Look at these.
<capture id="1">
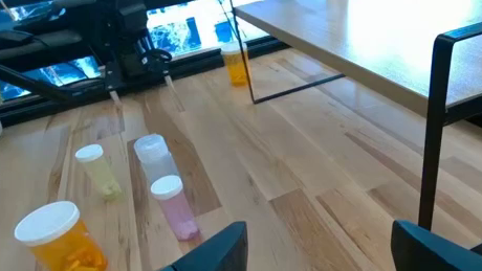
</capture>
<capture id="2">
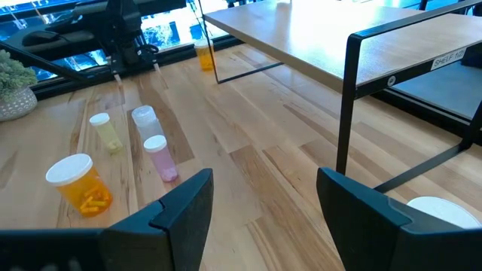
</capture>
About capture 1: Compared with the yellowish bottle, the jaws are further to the right in the image.
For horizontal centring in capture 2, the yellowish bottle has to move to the right.
